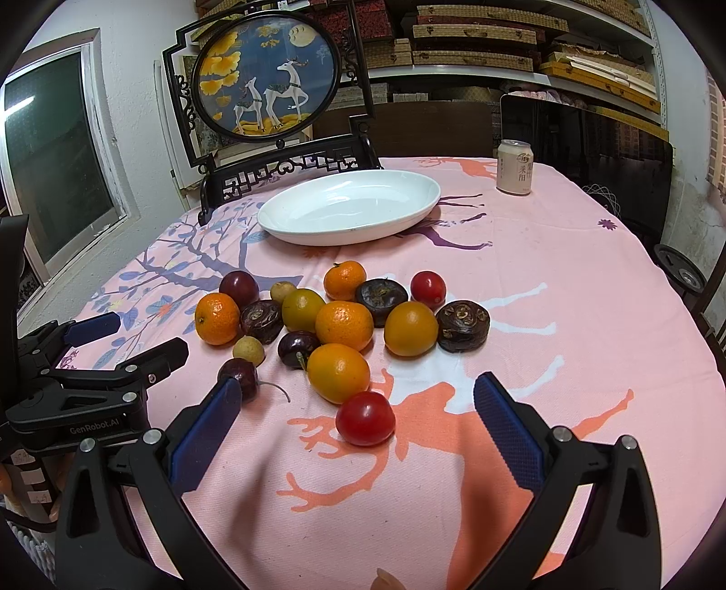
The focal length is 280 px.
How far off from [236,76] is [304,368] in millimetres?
566

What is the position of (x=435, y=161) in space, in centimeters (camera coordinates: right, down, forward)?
(18.1, -32.0, 59.1)

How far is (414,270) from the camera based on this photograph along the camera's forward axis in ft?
0.885

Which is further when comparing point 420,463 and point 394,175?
point 394,175

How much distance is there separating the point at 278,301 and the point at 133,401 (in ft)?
0.540

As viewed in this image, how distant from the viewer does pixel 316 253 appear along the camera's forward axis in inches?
12.53

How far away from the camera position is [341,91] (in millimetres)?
1054

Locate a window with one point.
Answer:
(59, 150)

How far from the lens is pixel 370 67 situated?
2.999ft

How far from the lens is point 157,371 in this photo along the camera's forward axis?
0.118 meters

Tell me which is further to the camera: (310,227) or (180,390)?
(310,227)

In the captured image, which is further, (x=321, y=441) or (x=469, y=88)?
(x=469, y=88)

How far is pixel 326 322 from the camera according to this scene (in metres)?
0.187

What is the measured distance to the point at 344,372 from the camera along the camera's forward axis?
0.157 metres

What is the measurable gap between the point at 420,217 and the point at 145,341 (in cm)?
33.7

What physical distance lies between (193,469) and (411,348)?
14.6cm

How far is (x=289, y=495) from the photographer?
12.2 centimetres

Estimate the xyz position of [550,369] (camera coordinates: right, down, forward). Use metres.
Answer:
(0.134, 0.051, 0.157)
